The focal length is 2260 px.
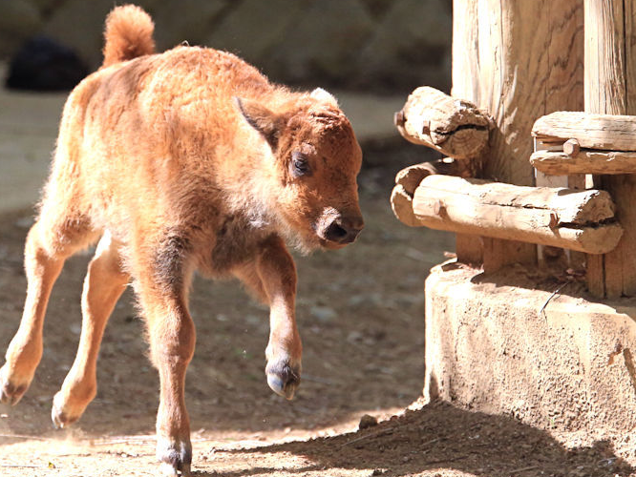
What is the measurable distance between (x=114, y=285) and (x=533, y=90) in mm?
2698

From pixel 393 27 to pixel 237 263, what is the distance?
661 inches

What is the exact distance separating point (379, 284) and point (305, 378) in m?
3.11

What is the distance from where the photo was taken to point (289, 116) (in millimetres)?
7962

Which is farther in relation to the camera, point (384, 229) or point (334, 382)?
point (384, 229)

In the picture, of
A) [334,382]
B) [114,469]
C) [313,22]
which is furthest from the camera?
[313,22]

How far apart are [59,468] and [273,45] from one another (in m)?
17.9

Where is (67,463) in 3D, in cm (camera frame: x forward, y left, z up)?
(887, 99, -88)

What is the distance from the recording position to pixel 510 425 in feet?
26.7

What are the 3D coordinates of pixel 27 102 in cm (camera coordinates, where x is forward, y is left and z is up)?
(2493, 322, 151)

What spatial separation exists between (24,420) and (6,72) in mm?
17504

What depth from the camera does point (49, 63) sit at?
25.5m

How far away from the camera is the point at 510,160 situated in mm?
8351

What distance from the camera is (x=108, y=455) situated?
9.36 meters

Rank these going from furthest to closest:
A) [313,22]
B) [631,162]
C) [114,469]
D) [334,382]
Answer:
[313,22] → [334,382] → [114,469] → [631,162]

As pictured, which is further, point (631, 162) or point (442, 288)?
point (442, 288)

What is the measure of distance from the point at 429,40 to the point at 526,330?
17224 millimetres

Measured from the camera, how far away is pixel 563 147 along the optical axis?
7.36 m

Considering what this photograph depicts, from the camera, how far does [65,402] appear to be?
31.6 ft

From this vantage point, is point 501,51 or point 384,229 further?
point 384,229

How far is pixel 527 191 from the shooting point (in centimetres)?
779

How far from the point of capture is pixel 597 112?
25.1 feet

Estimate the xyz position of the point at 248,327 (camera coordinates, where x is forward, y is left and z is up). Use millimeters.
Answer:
(13374, 410, -529)
